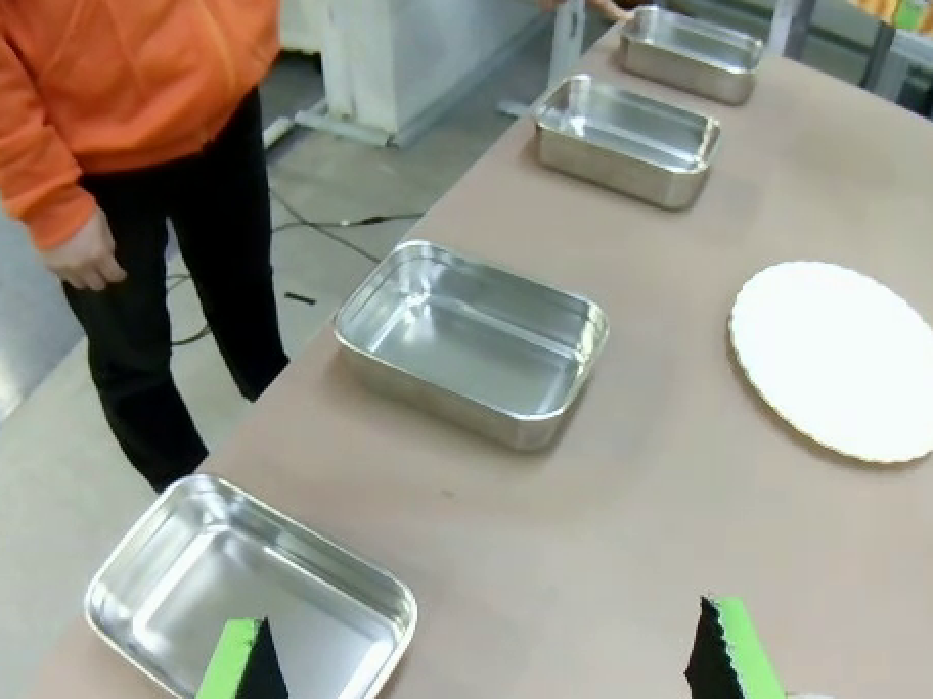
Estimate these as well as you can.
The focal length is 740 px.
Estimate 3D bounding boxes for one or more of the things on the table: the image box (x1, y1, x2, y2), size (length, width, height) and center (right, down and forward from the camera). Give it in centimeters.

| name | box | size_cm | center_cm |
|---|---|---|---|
| rectangular metal tray | [336, 241, 608, 450] | [18.1, 13.5, 5.1] | [0.1, -0.1, 56.5] |

